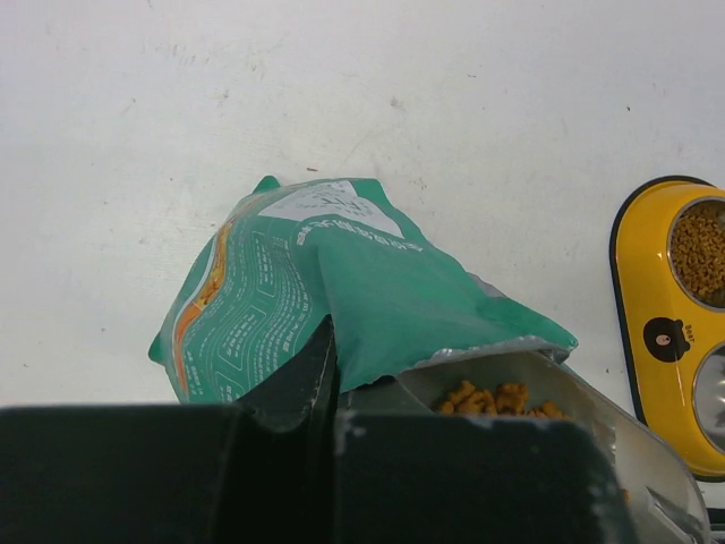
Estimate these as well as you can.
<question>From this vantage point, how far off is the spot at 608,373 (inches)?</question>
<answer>approx. 20.9 in</answer>
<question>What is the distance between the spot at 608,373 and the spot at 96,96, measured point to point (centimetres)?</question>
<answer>approx. 65.8 cm</answer>
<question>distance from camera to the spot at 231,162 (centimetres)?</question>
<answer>approx. 48.4 cm</answer>
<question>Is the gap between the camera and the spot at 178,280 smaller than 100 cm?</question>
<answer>yes</answer>
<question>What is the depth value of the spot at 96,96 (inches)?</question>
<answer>approx. 18.4 in</answer>
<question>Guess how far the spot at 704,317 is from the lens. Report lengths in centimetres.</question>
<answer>approx. 50.6 cm</answer>
